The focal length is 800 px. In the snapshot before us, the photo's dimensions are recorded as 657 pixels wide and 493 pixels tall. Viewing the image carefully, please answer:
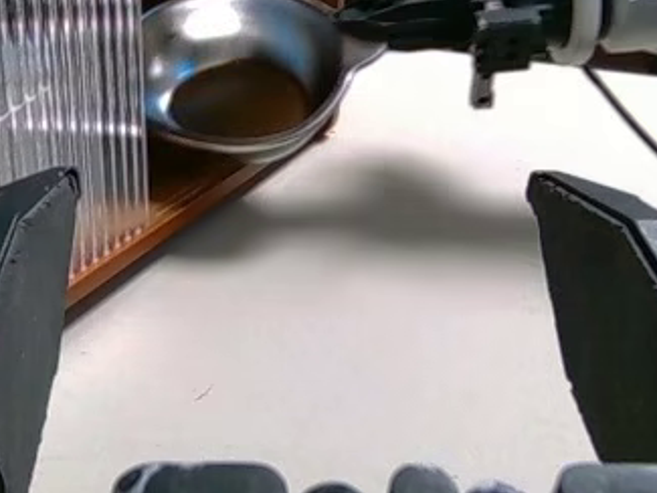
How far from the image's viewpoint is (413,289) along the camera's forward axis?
14.11 inches

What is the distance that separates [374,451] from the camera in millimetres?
272

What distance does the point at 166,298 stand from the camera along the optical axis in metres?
0.341

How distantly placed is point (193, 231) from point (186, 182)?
2.7 centimetres

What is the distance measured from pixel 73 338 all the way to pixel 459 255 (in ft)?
0.590

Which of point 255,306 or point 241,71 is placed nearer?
point 255,306

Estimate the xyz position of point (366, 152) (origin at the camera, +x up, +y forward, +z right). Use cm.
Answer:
(6.1, 51.0, 2.3)

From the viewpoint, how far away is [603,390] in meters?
0.093

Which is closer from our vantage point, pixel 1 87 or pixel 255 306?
pixel 1 87

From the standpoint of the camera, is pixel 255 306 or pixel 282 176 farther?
pixel 282 176

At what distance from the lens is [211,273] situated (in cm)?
36.2

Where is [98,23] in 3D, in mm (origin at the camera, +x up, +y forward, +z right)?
(86, 291, -89)

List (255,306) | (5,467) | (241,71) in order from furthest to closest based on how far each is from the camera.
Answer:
(241,71)
(255,306)
(5,467)

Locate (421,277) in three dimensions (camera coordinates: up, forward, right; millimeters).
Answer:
(-13, 367, 41)

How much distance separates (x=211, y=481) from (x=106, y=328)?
269 millimetres

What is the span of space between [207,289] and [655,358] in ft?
0.920

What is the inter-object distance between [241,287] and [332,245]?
0.059 m

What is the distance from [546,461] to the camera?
0.890 feet

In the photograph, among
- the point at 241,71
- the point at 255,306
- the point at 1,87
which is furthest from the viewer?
the point at 241,71

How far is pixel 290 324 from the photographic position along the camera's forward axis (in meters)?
0.331

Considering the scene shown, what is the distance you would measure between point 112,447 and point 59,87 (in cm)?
13.0

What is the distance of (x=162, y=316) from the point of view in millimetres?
328

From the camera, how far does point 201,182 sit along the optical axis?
0.410m
